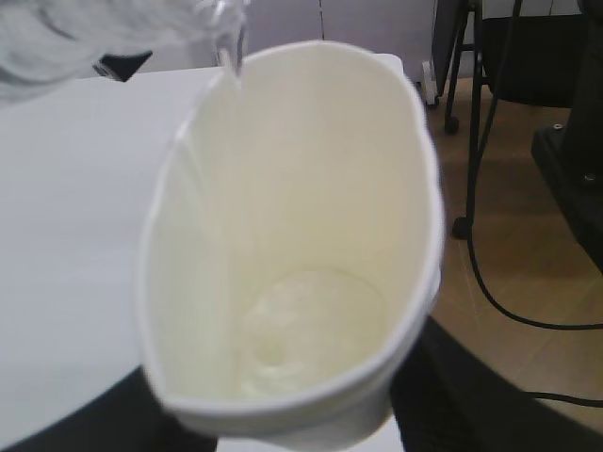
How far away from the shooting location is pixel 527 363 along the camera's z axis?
3.831 ft

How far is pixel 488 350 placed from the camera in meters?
1.207

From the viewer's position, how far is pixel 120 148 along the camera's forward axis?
0.532 m

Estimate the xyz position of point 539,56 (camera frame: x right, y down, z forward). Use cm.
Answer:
(66.1, -43.0, 130.1)

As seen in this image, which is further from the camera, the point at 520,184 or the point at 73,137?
the point at 520,184

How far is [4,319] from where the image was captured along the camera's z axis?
1.160 feet

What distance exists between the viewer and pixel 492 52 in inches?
55.90

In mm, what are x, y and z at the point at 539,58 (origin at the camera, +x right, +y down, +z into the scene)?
(656, -419, 1293)

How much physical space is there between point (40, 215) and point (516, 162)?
67.15 inches

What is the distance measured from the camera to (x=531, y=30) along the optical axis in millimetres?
1428

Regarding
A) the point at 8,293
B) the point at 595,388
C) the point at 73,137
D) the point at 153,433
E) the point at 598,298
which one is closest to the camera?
the point at 153,433

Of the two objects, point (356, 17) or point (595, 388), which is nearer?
point (595, 388)

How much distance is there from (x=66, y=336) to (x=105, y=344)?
33mm

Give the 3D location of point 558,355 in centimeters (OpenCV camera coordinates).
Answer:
(64.4, 36.4, 117.5)

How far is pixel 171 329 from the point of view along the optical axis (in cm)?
9.2

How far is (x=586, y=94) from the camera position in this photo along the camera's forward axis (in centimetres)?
33.4

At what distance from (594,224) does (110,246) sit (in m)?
0.373

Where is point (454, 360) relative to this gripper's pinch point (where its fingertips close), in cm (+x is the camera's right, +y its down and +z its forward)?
(2.6, -0.8, -3.3)

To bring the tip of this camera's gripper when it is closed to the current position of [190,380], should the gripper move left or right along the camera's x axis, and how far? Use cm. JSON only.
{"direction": "left", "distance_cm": 2.3}

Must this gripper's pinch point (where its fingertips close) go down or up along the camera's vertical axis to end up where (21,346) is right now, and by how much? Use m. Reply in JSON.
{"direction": "down", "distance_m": 0.061}

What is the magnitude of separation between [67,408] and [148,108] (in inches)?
15.83

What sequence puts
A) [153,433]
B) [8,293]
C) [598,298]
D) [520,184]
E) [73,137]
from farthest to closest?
1. [520,184]
2. [598,298]
3. [73,137]
4. [8,293]
5. [153,433]

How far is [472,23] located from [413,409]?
182.9 cm

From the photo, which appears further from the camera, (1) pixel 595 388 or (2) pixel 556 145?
(1) pixel 595 388

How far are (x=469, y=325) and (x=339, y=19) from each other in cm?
145.7

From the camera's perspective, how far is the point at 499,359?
1185 millimetres

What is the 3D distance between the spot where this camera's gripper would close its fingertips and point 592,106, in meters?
0.312
